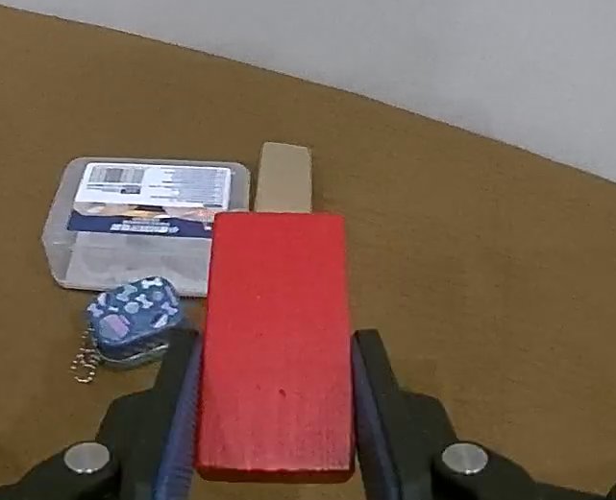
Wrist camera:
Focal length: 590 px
- nearer to lens (the surface at (313, 187) / the surface at (123, 190)): The surface at (123, 190)
- camera proximity the surface at (286, 148) vs the surface at (347, 456): The surface at (347, 456)
- the surface at (108, 9) to the surface at (413, 349) depth separation: 15.0cm
- distance camera to the surface at (365, 116): 34.6cm
- Euclidean distance the surface at (313, 187) to the surface at (286, 148): 2.5cm
